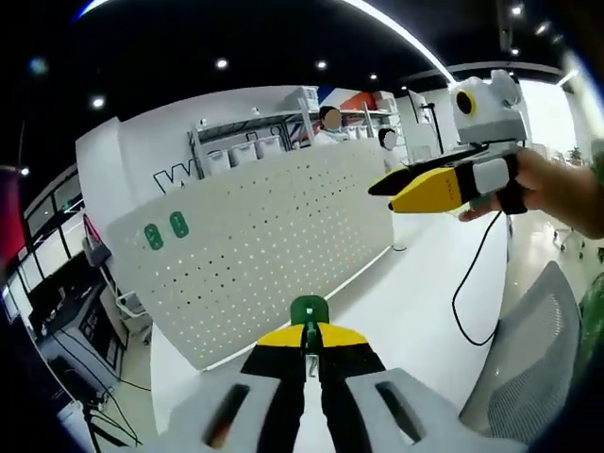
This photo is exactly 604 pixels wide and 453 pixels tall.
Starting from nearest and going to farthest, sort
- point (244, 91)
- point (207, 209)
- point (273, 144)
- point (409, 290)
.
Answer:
point (207, 209) → point (409, 290) → point (273, 144) → point (244, 91)

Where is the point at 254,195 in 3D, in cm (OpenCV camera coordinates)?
(-9.9, -6.6, 36.0)

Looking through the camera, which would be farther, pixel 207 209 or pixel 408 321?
pixel 408 321

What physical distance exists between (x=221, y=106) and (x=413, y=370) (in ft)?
10.573

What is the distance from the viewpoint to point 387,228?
0.630 m

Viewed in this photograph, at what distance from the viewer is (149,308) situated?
262mm

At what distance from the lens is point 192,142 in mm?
2117

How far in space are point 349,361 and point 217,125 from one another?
2.363 metres

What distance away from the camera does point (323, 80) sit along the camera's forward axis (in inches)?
122.69

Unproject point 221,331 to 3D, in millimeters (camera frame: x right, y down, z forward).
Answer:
(-180, 211, 352)

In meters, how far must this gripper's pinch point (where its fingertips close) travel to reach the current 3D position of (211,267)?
0.269

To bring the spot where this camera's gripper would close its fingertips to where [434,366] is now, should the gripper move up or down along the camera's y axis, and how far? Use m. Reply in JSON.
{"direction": "down", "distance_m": 0.186}

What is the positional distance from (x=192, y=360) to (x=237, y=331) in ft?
0.440

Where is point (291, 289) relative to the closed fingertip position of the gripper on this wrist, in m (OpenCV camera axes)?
(-0.034, 0.082, 0.315)

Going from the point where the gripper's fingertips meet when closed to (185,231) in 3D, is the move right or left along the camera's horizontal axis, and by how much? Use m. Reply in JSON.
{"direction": "left", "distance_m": 0.205}

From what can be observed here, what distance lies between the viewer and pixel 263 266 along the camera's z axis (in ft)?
1.289

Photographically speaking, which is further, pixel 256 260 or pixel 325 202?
pixel 325 202

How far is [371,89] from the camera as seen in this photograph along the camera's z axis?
3898 mm

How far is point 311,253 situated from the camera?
459 mm

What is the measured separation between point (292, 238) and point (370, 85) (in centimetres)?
506.9

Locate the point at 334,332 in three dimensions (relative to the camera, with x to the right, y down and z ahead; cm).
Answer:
(1.4, 5.2, 9.2)

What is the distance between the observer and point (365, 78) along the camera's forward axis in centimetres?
338.4

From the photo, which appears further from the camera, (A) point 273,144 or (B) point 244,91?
(B) point 244,91

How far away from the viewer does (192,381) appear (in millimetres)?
301

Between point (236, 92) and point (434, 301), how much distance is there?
10.901 feet

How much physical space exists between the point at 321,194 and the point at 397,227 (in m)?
0.487

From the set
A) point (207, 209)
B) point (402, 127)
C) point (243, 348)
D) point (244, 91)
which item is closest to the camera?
point (207, 209)
